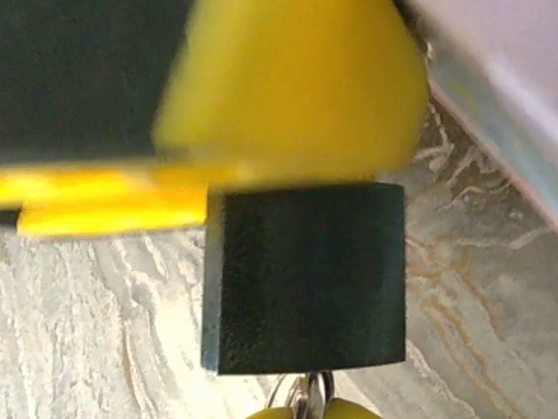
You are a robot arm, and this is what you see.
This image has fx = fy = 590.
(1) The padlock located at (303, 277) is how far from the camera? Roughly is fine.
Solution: about 78 mm
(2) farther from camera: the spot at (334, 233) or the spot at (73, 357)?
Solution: the spot at (73, 357)
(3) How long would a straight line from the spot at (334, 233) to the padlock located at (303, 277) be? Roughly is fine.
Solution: about 7 mm
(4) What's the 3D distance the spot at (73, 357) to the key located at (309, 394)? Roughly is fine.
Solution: about 131 mm
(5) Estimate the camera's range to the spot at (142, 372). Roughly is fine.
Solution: about 175 mm
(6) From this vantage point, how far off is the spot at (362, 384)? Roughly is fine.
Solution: about 135 mm
